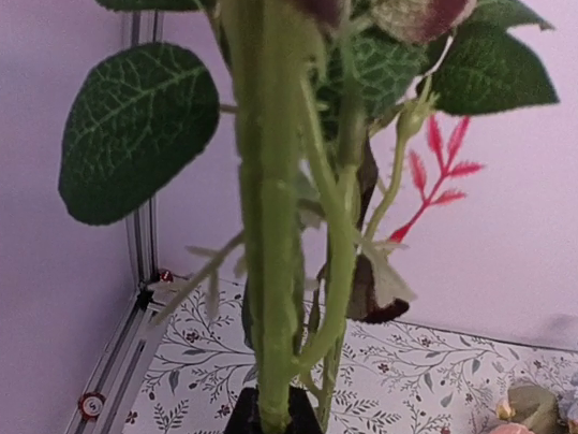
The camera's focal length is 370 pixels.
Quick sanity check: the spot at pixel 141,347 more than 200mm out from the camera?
Yes.
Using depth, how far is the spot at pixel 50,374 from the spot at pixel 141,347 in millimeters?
137mm.
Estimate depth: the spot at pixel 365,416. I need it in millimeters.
401mm.
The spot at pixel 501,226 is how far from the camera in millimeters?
415mm.
